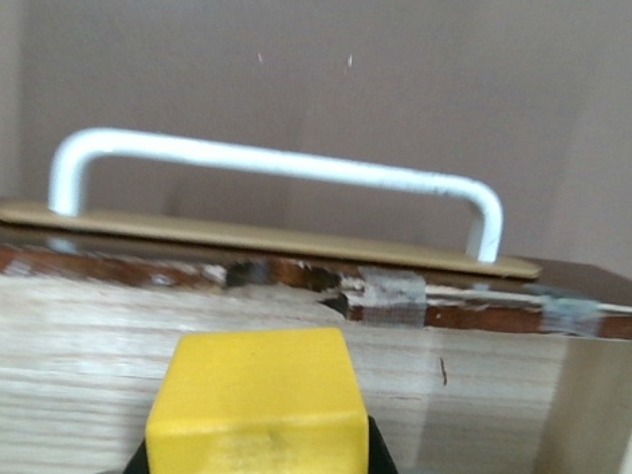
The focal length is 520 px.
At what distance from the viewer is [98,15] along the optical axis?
0.962 ft

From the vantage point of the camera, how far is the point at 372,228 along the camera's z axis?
350 mm

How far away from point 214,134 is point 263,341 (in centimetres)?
20.1

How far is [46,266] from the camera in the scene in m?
0.146

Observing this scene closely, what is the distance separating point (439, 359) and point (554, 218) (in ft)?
0.575

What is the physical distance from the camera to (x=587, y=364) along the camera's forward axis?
0.243 meters

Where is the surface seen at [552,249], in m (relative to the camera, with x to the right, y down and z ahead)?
(0.168, 0.009, 0.373)

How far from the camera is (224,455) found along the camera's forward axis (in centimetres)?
11.5

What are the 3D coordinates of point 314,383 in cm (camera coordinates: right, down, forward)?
(0.0, 3.6, 12.8)

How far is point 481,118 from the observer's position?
34.1 cm

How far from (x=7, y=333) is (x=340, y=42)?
23.8 centimetres

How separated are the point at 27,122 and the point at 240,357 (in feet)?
0.797

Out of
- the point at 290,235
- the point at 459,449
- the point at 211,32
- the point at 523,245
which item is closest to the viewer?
the point at 290,235

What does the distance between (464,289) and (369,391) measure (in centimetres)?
9.5

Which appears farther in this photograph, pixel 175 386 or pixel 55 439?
pixel 55 439

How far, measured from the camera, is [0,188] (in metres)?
0.309

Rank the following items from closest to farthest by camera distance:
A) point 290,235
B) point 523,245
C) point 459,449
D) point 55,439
point 290,235, point 55,439, point 459,449, point 523,245

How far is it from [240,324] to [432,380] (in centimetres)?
9.8

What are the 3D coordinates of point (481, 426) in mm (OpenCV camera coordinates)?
(83, 96, 262)

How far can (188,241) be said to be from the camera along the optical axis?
7.07 inches

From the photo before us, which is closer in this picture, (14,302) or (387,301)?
(387,301)

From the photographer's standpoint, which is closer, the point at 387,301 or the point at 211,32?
the point at 387,301

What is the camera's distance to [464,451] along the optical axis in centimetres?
26.4
